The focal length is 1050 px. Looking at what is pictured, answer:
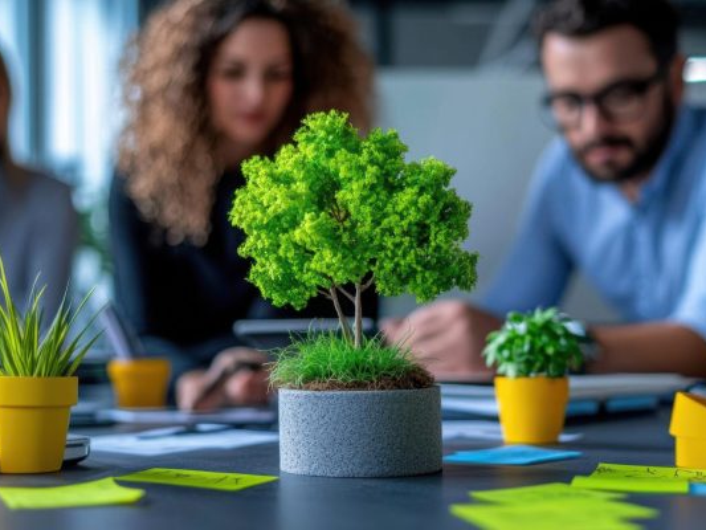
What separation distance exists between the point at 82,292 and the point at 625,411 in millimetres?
3206

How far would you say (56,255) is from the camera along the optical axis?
275 cm

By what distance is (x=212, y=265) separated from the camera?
2.56m

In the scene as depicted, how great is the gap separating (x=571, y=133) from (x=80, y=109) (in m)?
3.56

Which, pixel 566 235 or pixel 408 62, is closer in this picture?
pixel 566 235

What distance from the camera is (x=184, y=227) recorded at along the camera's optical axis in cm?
252

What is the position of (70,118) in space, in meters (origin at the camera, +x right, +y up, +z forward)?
(-1.50, 0.78, 5.51)

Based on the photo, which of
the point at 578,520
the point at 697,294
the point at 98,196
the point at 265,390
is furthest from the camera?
the point at 98,196

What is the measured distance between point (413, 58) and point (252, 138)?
21.9 feet

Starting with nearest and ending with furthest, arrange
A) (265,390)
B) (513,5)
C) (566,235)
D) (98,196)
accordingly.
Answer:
(265,390) < (566,235) < (98,196) < (513,5)

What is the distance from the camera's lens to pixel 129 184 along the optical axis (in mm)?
2587

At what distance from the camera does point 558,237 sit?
9.82ft

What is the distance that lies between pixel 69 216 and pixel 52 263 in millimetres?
147

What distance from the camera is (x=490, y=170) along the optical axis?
3.33 meters

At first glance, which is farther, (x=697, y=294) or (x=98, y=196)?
(x=98, y=196)

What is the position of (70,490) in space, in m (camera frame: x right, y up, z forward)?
(-0.23, -0.18, 0.84)

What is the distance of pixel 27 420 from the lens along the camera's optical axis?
962mm

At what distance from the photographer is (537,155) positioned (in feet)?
11.1

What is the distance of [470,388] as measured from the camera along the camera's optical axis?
4.82ft

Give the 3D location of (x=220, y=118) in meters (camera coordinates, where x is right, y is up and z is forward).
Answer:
(-0.32, 0.35, 2.49)

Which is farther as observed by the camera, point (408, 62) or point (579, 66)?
point (408, 62)

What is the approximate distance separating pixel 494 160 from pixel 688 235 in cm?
90

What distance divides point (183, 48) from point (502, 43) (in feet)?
19.5
